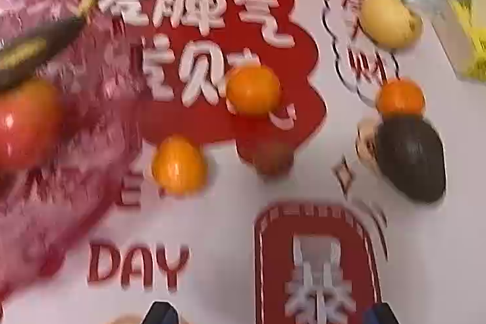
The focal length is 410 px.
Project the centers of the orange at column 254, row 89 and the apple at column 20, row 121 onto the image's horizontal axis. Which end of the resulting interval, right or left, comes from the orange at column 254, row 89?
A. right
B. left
A
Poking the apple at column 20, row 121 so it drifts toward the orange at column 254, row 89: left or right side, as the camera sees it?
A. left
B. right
A
